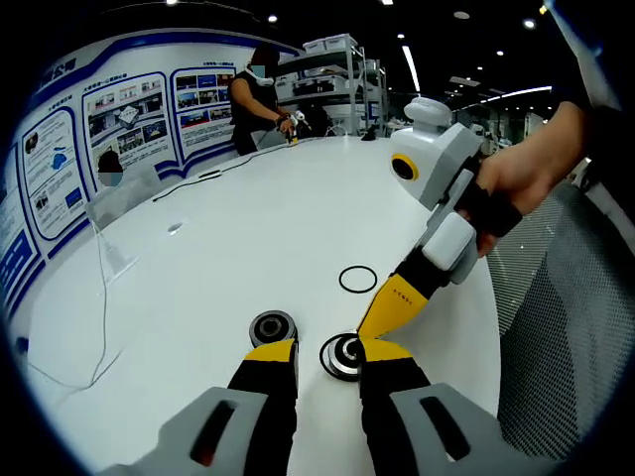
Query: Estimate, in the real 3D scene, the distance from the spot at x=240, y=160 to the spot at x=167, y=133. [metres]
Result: 1.353 metres.
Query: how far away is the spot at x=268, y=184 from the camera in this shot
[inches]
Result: 22.4 inches.
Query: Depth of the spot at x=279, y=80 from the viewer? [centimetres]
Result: 212.8 centimetres.
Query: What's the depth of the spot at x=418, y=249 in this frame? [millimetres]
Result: 117 millimetres.
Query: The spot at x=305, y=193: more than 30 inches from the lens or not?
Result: No.
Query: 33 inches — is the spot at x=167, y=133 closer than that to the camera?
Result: No.
